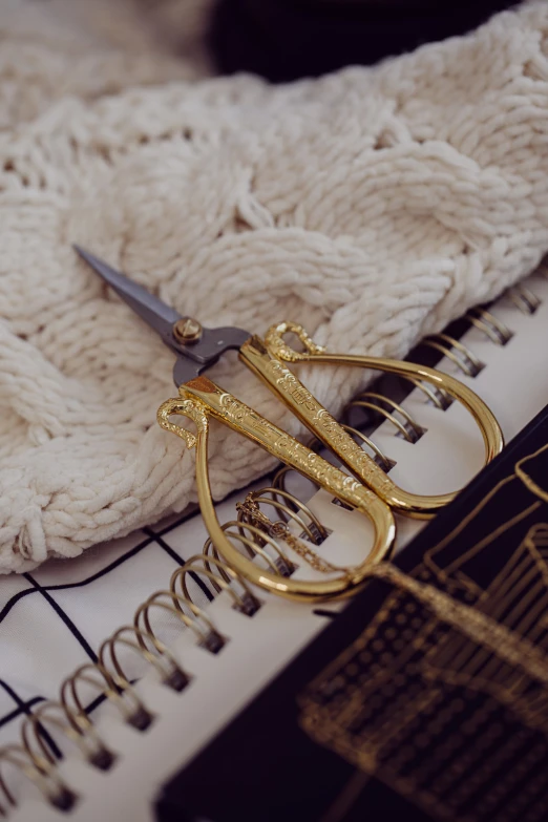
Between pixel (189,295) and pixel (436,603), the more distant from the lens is pixel (189,295).
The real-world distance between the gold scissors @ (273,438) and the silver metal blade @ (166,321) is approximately 0.05 m.
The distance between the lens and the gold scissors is 0.28 m.
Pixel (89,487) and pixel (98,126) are 0.13 m apart.
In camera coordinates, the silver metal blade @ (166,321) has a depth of 0.31 m.
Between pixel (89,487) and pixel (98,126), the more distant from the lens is pixel (98,126).
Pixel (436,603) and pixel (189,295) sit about 0.12 m from each other.
